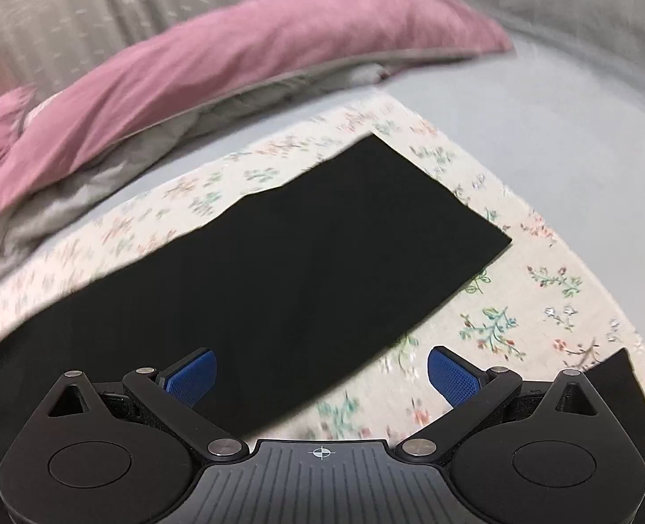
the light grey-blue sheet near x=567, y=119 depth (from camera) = 347 mm.
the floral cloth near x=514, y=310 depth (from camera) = 212 mm.
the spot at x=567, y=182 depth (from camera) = 276 mm.
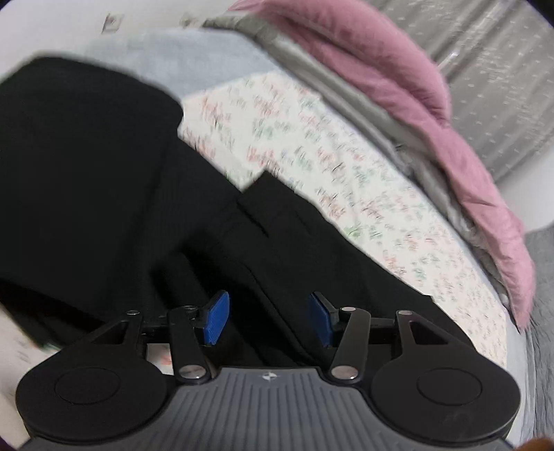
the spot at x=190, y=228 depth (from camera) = 230 mm.
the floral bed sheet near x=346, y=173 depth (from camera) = 444 mm.
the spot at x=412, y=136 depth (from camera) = 583 mm.
